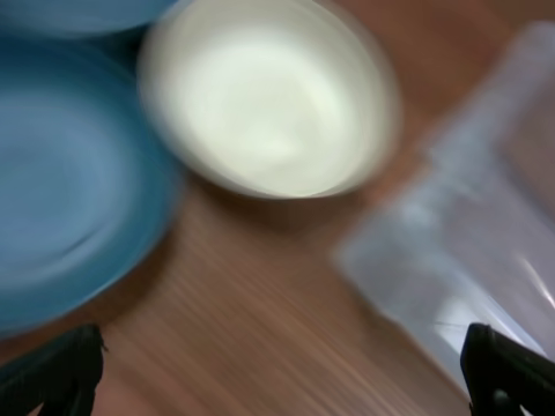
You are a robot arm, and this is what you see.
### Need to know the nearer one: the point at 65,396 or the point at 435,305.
the point at 65,396

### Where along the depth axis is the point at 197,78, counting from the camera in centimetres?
33.4 cm

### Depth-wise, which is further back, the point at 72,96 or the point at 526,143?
the point at 526,143

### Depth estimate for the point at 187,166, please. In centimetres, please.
31.1 cm

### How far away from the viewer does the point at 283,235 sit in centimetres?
32.1 cm

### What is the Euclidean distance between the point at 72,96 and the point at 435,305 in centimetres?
36.1 cm

